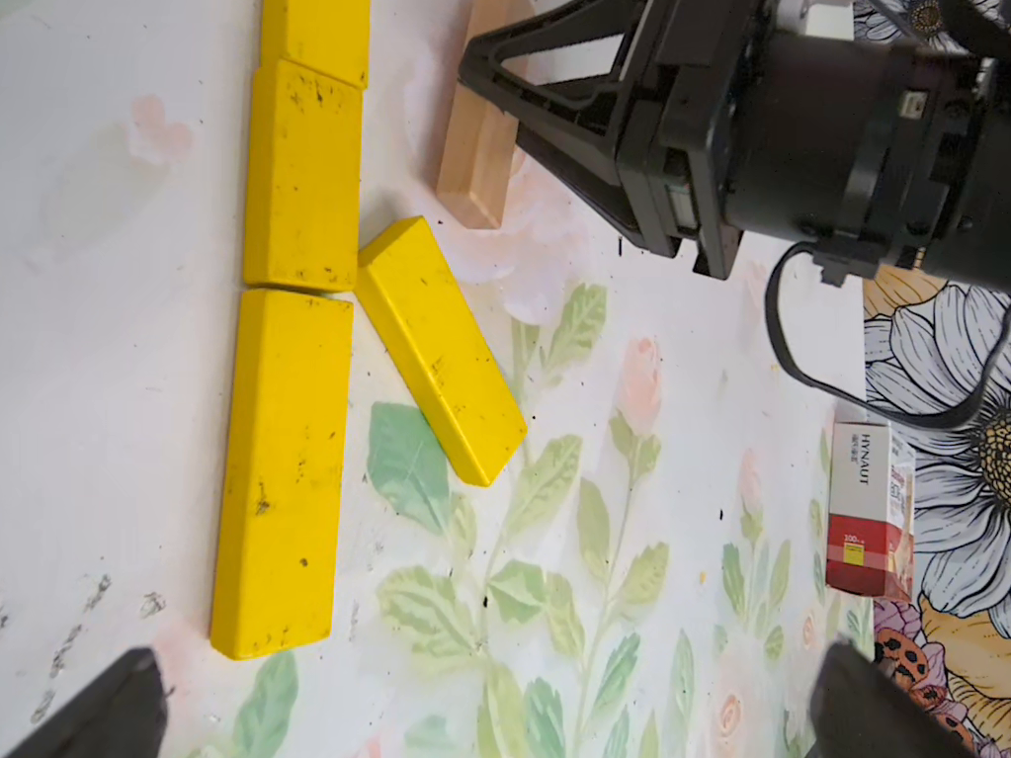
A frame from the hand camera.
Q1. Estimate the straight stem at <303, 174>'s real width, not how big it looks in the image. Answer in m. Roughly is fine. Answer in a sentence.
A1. The straight stem at <303, 174> is roughly 0.03m across.

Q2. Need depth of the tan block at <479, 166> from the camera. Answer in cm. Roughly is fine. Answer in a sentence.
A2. Looking through the camera, the tan block at <479, 166> is about 24cm away.

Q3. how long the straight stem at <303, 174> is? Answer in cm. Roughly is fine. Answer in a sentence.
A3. The estimate for the length of the straight stem at <303, 174> is 6cm.

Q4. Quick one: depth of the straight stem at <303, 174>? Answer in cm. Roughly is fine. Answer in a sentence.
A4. Relative to the camera, the straight stem at <303, 174> sits at a depth of 18cm.

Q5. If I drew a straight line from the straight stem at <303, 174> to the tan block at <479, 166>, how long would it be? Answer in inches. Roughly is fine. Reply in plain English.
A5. Straight-line distance, the straight stem at <303, 174> to the tan block at <479, 166>: 3in.

